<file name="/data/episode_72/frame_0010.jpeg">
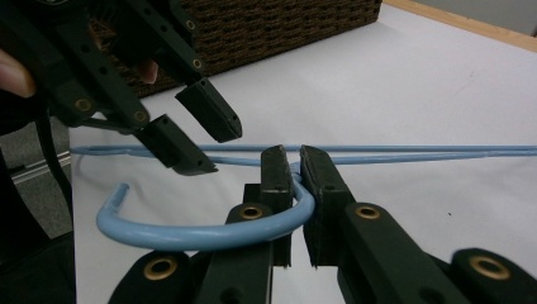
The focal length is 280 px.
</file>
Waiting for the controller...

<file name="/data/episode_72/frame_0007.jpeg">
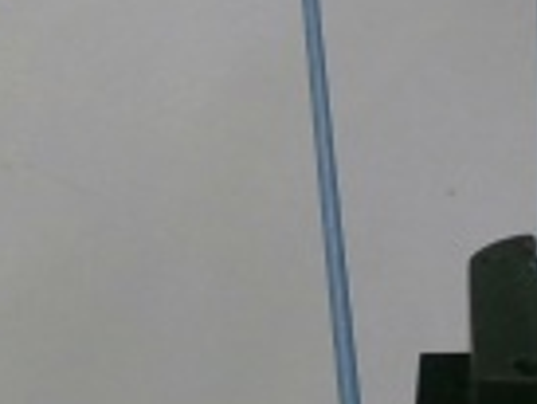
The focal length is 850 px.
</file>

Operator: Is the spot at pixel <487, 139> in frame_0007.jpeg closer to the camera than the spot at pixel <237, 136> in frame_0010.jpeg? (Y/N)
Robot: N
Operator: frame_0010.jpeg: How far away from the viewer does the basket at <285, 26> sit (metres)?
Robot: 0.337
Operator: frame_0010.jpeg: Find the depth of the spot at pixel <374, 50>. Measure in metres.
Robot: 0.352
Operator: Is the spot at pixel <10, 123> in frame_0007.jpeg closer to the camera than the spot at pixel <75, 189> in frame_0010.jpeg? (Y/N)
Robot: N
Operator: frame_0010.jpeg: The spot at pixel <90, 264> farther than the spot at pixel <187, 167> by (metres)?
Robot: 0.031
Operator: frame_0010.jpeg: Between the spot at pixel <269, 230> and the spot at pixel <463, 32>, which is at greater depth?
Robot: spot at pixel <463, 32>
